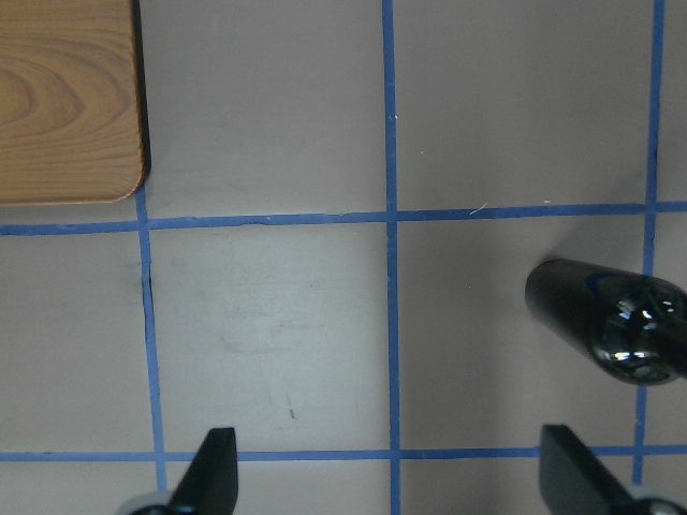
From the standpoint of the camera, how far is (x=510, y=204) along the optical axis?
46.8 cm

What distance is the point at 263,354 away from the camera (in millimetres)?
493

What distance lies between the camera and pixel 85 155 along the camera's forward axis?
47.3 centimetres

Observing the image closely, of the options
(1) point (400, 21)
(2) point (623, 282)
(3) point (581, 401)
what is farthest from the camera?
(3) point (581, 401)

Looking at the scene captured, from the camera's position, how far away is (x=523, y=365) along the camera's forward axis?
485mm

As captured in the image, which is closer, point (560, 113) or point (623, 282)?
point (623, 282)

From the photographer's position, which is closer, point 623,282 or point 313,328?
point 623,282

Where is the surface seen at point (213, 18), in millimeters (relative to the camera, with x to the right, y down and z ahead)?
(-125, -220, 458)

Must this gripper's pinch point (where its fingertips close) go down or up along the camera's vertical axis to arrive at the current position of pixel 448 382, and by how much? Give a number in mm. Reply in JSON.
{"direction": "down", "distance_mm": 66}

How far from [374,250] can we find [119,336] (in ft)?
0.880

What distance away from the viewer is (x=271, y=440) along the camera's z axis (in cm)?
50.3

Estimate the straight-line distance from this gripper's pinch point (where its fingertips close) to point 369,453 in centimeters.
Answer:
36.8

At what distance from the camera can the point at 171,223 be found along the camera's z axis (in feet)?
1.578

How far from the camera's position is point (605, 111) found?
454 millimetres

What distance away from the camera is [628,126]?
455 mm

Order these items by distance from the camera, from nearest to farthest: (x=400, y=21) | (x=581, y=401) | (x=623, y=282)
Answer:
(x=623, y=282) → (x=400, y=21) → (x=581, y=401)

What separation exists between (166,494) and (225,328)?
18.8cm

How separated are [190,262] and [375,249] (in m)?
0.180

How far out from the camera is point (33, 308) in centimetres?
49.6

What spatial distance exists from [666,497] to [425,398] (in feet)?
0.860

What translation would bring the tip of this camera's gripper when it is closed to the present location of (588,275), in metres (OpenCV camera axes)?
(0.175, -0.044, 0.224)

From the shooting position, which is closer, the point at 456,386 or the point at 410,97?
the point at 410,97

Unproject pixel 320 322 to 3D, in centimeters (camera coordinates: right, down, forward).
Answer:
(-2.7, 6.5, 48.7)

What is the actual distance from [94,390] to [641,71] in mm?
608

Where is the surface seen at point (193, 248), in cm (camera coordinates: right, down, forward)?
(-15.0, -0.8, 48.3)

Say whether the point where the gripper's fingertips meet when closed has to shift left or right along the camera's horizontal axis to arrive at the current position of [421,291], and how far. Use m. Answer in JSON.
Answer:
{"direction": "right", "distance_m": 0.059}

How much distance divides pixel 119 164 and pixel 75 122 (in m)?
0.057
